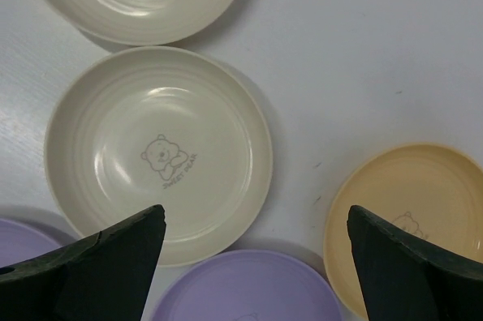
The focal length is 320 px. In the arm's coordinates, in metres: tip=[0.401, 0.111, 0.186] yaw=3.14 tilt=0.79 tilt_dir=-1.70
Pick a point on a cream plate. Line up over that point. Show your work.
Cream plate: pixel (156, 127)
Where the gripper would land: (242, 177)
Error right in the picture ~ -0.080 m
Error up in the picture ~ 0.048 m
Picture right, in the arm's axes = (cos(yaw), sin(yaw)) = (cos(3.14), sin(3.14)) = (-1.000, 0.002)
Picture up, in the arm's axes = (-sin(yaw), cos(yaw)) = (-0.002, -1.000)
Move = error right * picture right + error up * picture up = -0.080 * (-1.000, 0.002) + 0.048 * (-0.002, -1.000) = (0.080, -0.048) m
Goal = tip + move = (0.401, 0.111) + (0.080, -0.048) = (0.481, 0.063) m
Length of the move = sqrt(0.080**2 + (-0.048)**2) = 0.093 m
Lined up already (within 0.02 m)? 0.093 >= 0.02, so no
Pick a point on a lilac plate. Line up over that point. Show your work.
Lilac plate: pixel (247, 308)
Where the gripper would land: (242, 177)
Error right in the picture ~ 0.004 m
Error up in the picture ~ -0.138 m
Picture right, in the arm's axes = (cos(yaw), sin(yaw)) = (cos(3.14), sin(3.14)) = (-1.000, 0.002)
Picture up, in the arm's axes = (-sin(yaw), cos(yaw)) = (-0.002, -1.000)
Move = error right * picture right + error up * picture up = 0.004 * (-1.000, 0.002) + (-0.138) * (-0.002, -1.000) = (-0.004, 0.138) m
Goal = tip + move = (0.401, 0.111) + (-0.004, 0.138) = (0.397, 0.249) m
Length of the move = sqrt((-0.004)**2 + 0.138**2) = 0.138 m
Lined up already (within 0.02 m)? 0.138 >= 0.02, so no
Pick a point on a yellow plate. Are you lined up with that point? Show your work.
Yellow plate: pixel (426, 188)
Where the gripper would land: (242, 177)
Error right in the picture ~ 0.197 m
Error up in the picture ~ -0.016 m
Picture right, in the arm's axes = (cos(yaw), sin(yaw)) = (cos(3.14), sin(3.14)) = (-1.000, 0.002)
Picture up, in the arm's axes = (-sin(yaw), cos(yaw)) = (-0.002, -1.000)
Move = error right * picture right + error up * picture up = 0.197 * (-1.000, 0.002) + (-0.016) * (-0.002, -1.000) = (-0.197, 0.016) m
Goal = tip + move = (0.401, 0.111) + (-0.197, 0.016) = (0.204, 0.127) m
Length of the move = sqrt((-0.197)**2 + 0.016**2) = 0.198 m
Lined up (within 0.02 m)? 0.198 >= 0.02, so no
